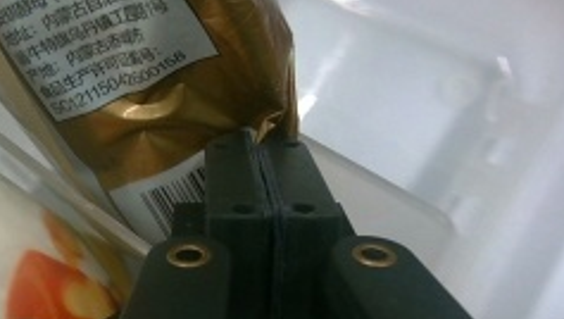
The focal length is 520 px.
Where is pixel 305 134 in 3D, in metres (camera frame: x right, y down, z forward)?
(0.008, -0.009, 0.186)

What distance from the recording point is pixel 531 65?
201mm

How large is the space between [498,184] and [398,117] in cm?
3.9

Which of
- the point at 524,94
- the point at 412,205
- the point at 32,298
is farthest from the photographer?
the point at 524,94

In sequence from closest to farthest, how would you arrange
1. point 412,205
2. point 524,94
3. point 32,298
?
point 32,298 → point 412,205 → point 524,94

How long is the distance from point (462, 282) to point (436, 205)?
25mm

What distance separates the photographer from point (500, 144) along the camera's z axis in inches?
7.22

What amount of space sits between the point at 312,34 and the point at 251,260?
0.479 feet

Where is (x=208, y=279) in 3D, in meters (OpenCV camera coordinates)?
(-0.010, 0.016, 0.069)

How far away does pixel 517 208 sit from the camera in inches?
6.72

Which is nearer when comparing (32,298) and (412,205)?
(32,298)

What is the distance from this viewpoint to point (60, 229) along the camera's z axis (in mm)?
94

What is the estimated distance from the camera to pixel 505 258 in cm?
16.2

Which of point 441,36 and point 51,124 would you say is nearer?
point 51,124

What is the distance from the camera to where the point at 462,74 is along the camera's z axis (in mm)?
199

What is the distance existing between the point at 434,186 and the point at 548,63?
2.71 inches

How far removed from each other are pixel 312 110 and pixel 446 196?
54mm

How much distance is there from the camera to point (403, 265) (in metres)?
0.075

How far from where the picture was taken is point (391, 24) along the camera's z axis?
0.697ft

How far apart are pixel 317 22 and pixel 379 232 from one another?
0.306ft

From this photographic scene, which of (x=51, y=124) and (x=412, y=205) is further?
(x=412, y=205)

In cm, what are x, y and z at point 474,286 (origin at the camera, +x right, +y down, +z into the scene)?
(5.6, 3.8, 15.7)

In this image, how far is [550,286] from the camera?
15.8cm
